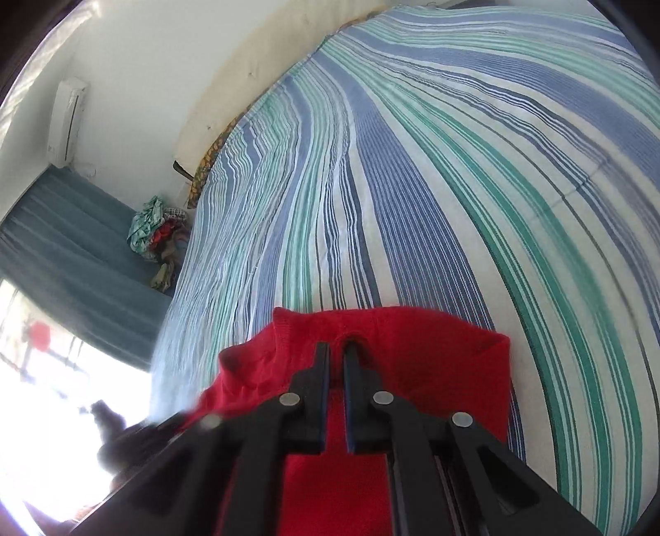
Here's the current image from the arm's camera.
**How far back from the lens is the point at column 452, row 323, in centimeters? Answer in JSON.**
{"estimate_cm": 11.9}

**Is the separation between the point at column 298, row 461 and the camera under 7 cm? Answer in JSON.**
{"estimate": false}

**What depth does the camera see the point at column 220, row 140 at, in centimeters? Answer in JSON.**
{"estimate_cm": 115.3}

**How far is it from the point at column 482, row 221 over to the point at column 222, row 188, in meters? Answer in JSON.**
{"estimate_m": 1.270}

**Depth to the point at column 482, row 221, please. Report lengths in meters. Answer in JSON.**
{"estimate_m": 0.133}

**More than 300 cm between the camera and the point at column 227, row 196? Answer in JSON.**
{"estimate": false}

